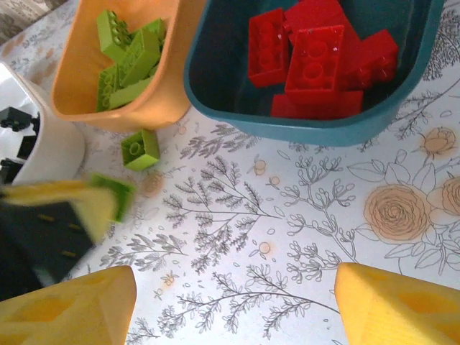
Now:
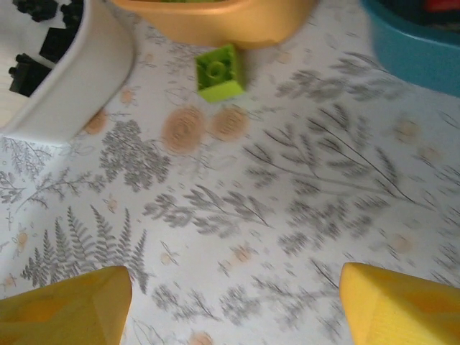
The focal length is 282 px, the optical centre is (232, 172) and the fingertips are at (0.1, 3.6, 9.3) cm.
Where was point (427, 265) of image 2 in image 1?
[284, 260]
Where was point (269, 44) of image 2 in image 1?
[170, 123]
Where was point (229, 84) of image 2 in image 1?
[143, 157]
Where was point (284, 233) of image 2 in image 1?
[194, 257]
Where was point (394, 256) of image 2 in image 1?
[263, 258]
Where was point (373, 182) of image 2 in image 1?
[244, 207]
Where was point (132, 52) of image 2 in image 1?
[84, 143]
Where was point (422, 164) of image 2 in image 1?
[271, 188]
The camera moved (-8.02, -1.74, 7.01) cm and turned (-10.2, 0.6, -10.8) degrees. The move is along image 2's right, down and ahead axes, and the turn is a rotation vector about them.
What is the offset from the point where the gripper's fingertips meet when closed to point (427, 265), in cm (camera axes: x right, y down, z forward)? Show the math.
In image 1: (284, 260)
Lens distortion: small
Corrected for the turn = (284, 260) rotated by (10.2, -0.6, 10.8) degrees = (267, 215)
Parallax in x = 267 - 427 = -160 px
Pixels from centre = 267 - 232 = 35 px
Depth = (focal length * move right - pixels from centre * move ahead) / parallax = (282 * (-8.02) - 35 * 7.01) / (-160) = (-2261.64 - 245.35) / (-160) = -2506.99 / (-160) = 15.7 cm
Right of the camera ≈ 11.1 cm
Down from the camera ≈ 5.2 cm
From the fingertips = (right, down, depth) - fingertips = (11.1, 5.2, 15.7) - (0.1, 3.6, 9.3) = (11.0, 1.6, 6.4) cm
Between the fingers? no
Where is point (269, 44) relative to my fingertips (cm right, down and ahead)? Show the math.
In image 1: (170, 123)
Lens distortion: small
Corrected for the turn = (170, 123) rotated by (10.2, -0.6, 10.8) degrees = (179, 57)
Parallax in x = 179 - 269 = -90 px
Pixels from centre = 179 - 232 = -53 px
Depth = (focal length * move right - pixels from centre * move ahead) / parallax = (282 * (-8.02) - (-53) * 7.01) / (-90) = (-2261.64 - (-371.53)) / (-90) = -1890.11 / (-90) = 21.0 cm
Right of the camera = (x - centre x) * depth / focal length = (269 - 232) * 21.0 / 282 = 2.8 cm
Down from the camera = (y - centre y) * depth / focal length = (44 - 172) * 21.0 / 282 = -9.5 cm
From the fingertips = (right, down, depth) - fingertips = (2.8, -9.5, 21.0) - (0.1, 3.6, 9.3) = (2.7, -13.1, 11.7) cm
Between the fingers? no
